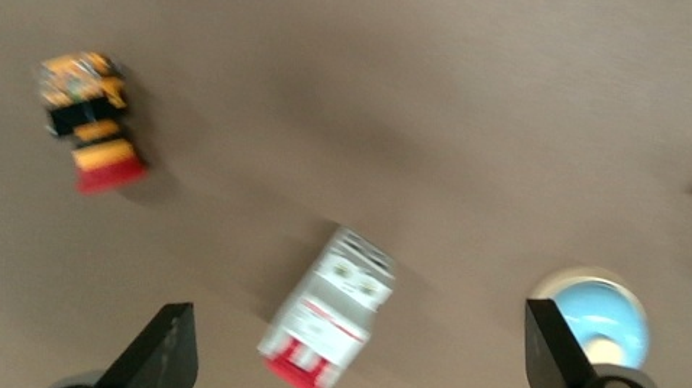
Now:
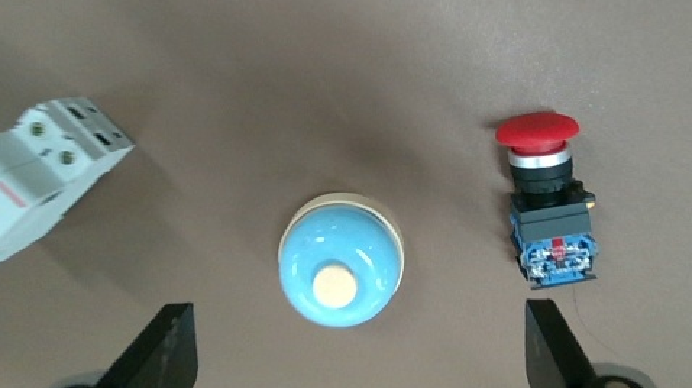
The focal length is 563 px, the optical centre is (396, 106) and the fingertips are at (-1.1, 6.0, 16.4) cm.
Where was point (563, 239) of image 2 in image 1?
out of view
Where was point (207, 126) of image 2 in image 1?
[451, 233]
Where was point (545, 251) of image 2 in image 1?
out of view
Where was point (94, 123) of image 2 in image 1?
[367, 251]
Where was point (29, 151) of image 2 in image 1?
[341, 291]
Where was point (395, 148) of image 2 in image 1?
[612, 222]
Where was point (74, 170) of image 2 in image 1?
[377, 299]
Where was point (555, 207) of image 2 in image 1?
out of view
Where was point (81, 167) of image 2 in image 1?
[382, 295]
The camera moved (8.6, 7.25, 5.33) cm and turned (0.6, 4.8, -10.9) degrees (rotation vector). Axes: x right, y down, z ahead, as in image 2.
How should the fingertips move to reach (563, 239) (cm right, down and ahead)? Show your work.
In image 1: out of view, so can't triangulate
Depth ~ 26.0 cm
Right of the camera = (x - centre x) * depth / focal length = (563 - 396) * 26.0 / 563 = 7.7 cm
Down from the camera = (y - centre y) * depth / focal length = (239 - 106) * 26.0 / 563 = 6.1 cm
From the fingertips = (right, down, depth) - fingertips = (7.7, 6.1, 26.0) - (-1.1, 6.0, 16.4) = (8.8, 0.1, 9.6) cm
Between the fingers? no
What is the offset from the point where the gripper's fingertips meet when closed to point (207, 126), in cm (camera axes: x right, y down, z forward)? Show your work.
In image 1: (451, 233)
Lens distortion: small
Without the rotation = (451, 233) rotated by (-0.6, -4.8, 10.9) degrees = (379, 242)
Disparity in x = 379 - 207 = 172 px
Pixels from centre = 379 - 396 = -17 px
Depth = (focal length * move right - pixels from centre * move ahead) / disparity = (563 * 8.6 - (-17) * 5.33) / 172 = (4841.8 - (-90.61)) / 172 = 4932.41 / 172 = 28.7 cm
Right of the camera = (x - centre x) * depth / focal length = (207 - 396) * 28.7 / 563 = -9.6 cm
Down from the camera = (y - centre y) * depth / focal length = (126 - 106) * 28.7 / 563 = 1.0 cm
From the fingertips = (right, down, depth) - fingertips = (-9.6, 1.0, 28.7) - (-1.1, 6.0, 16.4) = (-8.5, -5.0, 12.3) cm
Between the fingers? no
